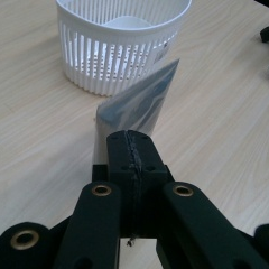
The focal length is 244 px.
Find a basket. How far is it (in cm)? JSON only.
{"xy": [120, 51], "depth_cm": 24.5}
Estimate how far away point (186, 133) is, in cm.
29.3
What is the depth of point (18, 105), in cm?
28.8
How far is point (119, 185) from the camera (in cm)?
8.1
